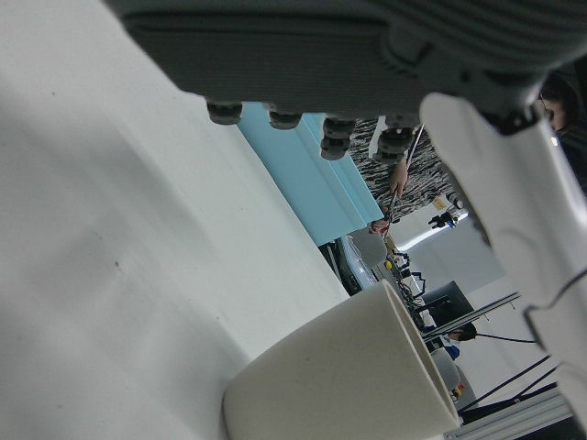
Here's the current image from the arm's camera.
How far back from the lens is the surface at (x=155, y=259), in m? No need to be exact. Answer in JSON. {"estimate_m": 0.24}
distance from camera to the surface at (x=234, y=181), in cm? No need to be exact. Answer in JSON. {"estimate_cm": 46}
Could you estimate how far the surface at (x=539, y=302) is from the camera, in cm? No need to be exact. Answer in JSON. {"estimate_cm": 9}
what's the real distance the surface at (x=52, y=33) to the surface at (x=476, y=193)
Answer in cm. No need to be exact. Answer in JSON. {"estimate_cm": 28}
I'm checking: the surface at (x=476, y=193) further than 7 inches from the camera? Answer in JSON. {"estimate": false}
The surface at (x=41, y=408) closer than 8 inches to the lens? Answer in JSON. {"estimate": true}
